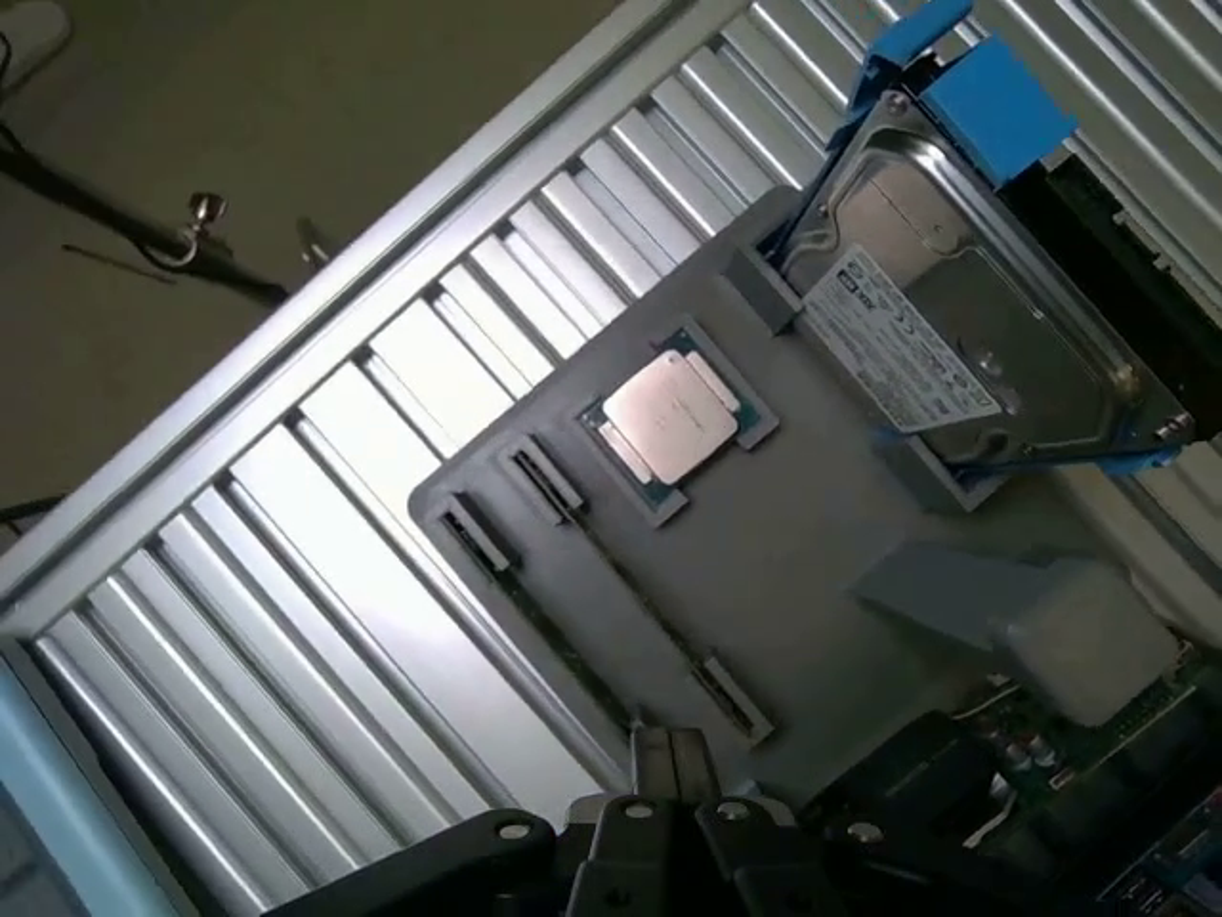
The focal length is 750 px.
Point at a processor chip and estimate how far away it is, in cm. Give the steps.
Pixel: (669, 415)
Opposite edges: (621, 458), (709, 385)
Size in the image = √((709 - 621)² + (458 - 385)²) = 114 px
Physical size ≈ 4.4 cm
Distance = focal length × physical size / size in the image = 750 × 4.4 / 114 = 28.9 cm
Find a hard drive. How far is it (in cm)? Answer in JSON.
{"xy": [957, 314], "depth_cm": 19.0}
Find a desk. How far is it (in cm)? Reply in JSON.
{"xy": [382, 516], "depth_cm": 31.5}
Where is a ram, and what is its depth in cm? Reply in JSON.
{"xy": [640, 598], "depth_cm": 29.7}
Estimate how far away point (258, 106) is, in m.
1.210
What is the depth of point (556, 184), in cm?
31.7
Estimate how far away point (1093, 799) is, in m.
0.301
